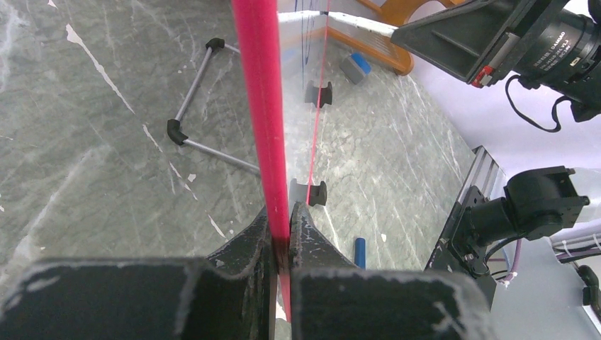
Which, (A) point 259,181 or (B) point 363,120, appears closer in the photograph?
(A) point 259,181

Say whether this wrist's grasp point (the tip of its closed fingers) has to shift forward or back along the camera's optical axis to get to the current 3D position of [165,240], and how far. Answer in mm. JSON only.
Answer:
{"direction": "forward", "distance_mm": 88}

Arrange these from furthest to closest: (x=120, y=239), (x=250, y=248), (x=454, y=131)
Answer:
(x=454, y=131), (x=120, y=239), (x=250, y=248)

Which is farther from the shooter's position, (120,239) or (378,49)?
(378,49)

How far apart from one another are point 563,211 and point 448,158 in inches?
8.84

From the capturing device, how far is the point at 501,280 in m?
0.487

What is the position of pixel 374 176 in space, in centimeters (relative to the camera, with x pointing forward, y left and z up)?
(42.7, -10.4, -0.6)

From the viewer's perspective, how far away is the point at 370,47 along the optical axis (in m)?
0.553

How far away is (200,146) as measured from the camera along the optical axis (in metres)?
0.289

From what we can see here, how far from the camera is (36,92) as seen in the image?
23.0 cm

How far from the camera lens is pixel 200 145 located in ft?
0.947

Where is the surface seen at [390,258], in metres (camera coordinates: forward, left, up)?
(0.374, -0.112, -0.106)

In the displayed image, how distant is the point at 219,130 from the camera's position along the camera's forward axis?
31.2 cm

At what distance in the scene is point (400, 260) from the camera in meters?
0.383

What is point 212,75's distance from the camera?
33.9 centimetres

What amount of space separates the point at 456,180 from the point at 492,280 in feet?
0.595

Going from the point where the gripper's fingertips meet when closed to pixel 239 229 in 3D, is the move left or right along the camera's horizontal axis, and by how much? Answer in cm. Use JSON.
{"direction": "left", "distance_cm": 4.9}

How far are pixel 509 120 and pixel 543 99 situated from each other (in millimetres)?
71

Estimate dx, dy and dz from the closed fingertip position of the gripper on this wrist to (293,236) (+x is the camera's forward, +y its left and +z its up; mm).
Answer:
(-48, -4, -4)

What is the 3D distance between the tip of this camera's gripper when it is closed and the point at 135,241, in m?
0.142

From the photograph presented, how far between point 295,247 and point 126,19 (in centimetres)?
32.8

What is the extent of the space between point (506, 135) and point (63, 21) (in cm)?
79.7

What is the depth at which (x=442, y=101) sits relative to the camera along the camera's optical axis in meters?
0.725

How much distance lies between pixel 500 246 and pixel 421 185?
153mm

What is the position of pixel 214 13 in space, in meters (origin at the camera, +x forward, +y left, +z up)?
(0.385, 0.108, 0.201)

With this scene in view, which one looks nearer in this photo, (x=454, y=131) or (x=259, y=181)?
(x=259, y=181)

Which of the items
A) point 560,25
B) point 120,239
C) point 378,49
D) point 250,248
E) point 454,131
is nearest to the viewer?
point 250,248
